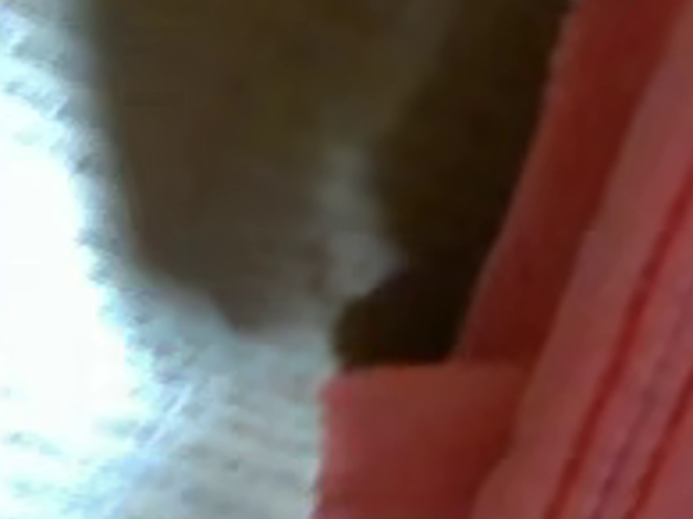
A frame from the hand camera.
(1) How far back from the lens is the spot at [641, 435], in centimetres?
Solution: 9.5 cm
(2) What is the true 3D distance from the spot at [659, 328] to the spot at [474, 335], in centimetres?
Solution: 3.1 cm
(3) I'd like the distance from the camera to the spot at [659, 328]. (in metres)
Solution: 0.093 m
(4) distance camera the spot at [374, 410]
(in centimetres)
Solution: 10.9 cm
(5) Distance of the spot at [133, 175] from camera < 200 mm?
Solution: Yes
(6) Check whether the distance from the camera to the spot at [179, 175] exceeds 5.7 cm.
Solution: Yes
